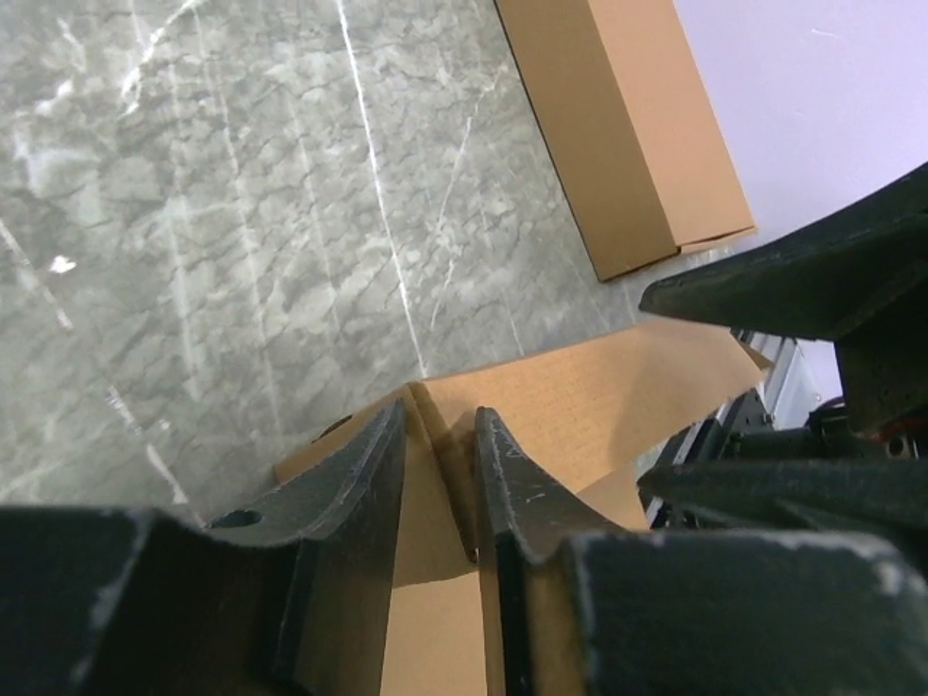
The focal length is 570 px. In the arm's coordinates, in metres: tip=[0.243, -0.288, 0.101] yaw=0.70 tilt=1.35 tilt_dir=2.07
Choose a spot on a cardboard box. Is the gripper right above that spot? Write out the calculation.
Cardboard box: at (611, 76)
Spot straight below the gripper: (439, 419)
Error right in the image ≈ 0.158 m
Error up in the image ≈ 0.265 m
Image right, in the arm's axes = (cos(yaw), sin(yaw)) = (cos(0.70), sin(0.70)) = (0.765, 0.644)
Image up, in the arm's axes = (-sin(yaw), cos(yaw)) = (-0.644, 0.765)
Move = error right * image right + error up * image up = 0.158 * (0.765, 0.644) + 0.265 * (-0.644, 0.765) = (-0.050, 0.304) m
New position = tip + move = (0.243, -0.288) + (-0.050, 0.304) = (0.193, 0.016) m
Distance to move = sqrt((-0.050)^2 + 0.304^2) = 0.308 m
Lined up (within 0.02 m)? 0.308 >= 0.02, so no
